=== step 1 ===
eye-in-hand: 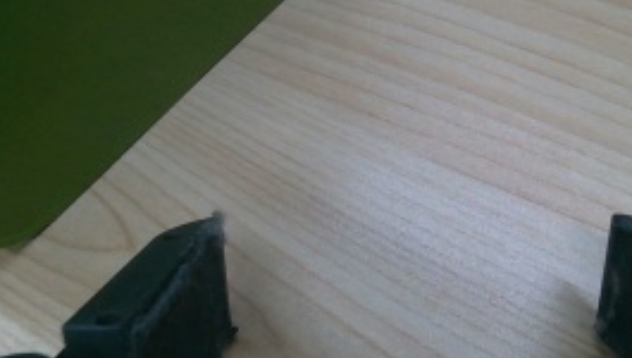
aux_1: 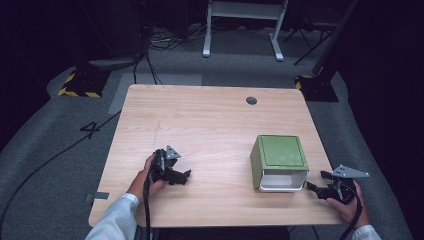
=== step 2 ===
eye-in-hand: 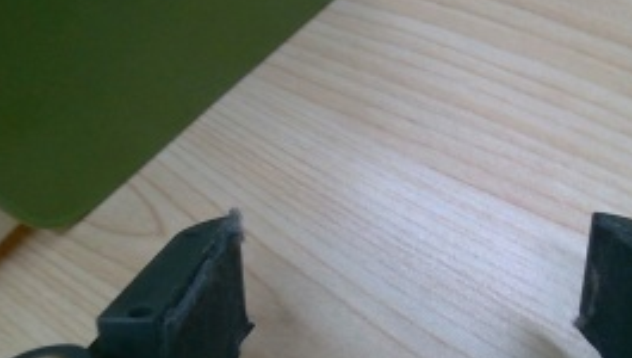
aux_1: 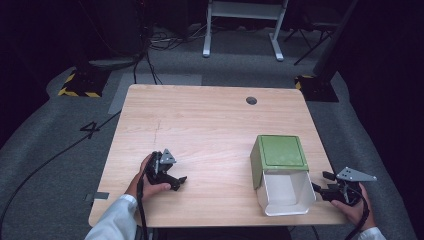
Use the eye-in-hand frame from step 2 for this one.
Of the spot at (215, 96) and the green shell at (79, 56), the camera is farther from the spot at (215, 96).
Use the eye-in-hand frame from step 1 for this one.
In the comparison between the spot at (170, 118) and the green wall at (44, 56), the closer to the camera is the green wall at (44, 56).
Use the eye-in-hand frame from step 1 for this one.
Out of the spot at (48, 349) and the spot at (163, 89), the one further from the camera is the spot at (163, 89).
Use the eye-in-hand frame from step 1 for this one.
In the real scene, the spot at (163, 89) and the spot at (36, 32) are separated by 3.4 centimetres, point to point.
